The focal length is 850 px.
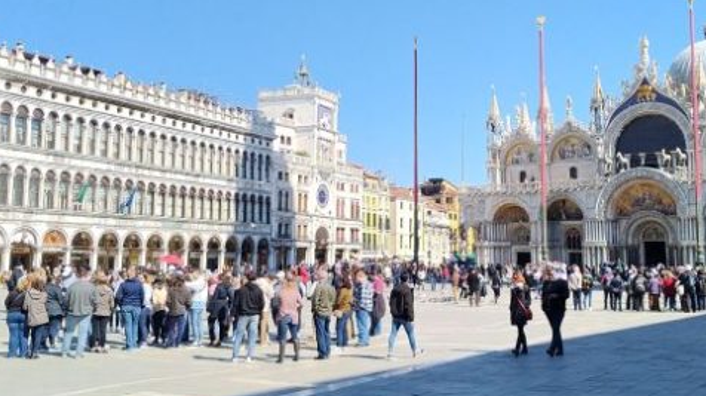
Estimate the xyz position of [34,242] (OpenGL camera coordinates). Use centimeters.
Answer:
(-1774, -246, -4885)

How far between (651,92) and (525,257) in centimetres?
1661

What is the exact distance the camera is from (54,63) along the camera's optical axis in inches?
2041

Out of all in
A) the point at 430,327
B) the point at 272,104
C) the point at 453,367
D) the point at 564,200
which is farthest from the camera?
the point at 272,104

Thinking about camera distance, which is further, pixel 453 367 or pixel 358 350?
pixel 358 350

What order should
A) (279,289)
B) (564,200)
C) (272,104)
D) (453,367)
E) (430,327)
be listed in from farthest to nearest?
(272,104) → (564,200) → (430,327) → (279,289) → (453,367)

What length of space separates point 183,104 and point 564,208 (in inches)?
1182

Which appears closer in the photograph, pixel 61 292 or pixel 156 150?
pixel 61 292

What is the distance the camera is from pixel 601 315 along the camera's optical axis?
26.4 m

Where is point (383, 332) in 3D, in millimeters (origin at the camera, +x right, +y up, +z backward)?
(724, -3155, -19949)

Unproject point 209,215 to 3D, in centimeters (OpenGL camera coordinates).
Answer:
(-1043, -128, -6304)

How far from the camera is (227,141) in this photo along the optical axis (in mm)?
64752

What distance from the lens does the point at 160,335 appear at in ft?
59.3

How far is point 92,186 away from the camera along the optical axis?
5351cm

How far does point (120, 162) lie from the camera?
55.1 metres

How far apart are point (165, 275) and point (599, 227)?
47.7m

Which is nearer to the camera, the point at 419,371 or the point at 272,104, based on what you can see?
the point at 419,371

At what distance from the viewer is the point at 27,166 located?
48863 millimetres

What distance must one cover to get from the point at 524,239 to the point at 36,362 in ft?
189

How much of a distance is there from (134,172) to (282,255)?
726 inches

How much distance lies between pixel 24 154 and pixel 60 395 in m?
40.9

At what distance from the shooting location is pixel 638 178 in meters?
59.9

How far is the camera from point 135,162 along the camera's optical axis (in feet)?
184
